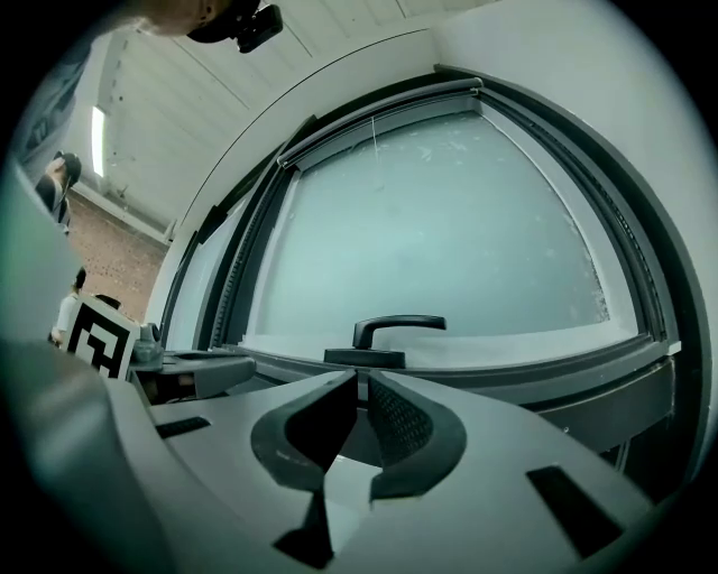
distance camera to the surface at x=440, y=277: 9.9 in
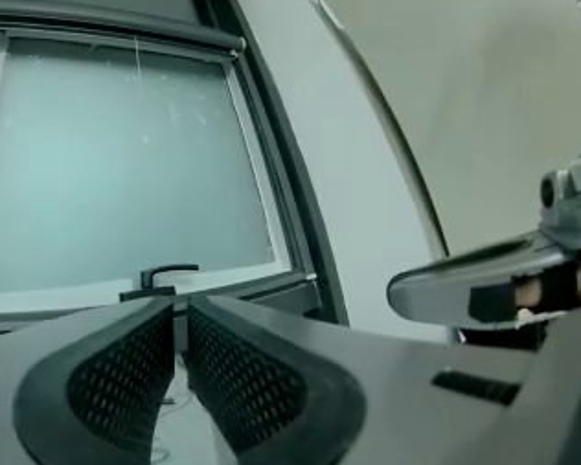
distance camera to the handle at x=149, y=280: 20.5 in
